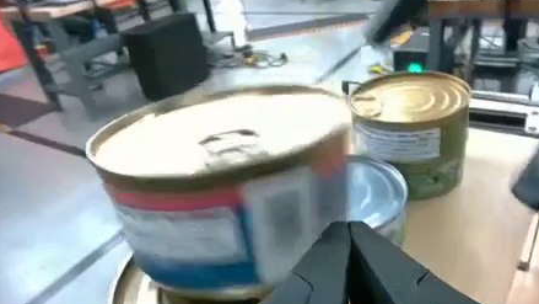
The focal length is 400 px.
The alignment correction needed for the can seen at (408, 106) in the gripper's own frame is 0.054 metres right and 0.004 metres up.
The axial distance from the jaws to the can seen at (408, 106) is 0.177 metres.
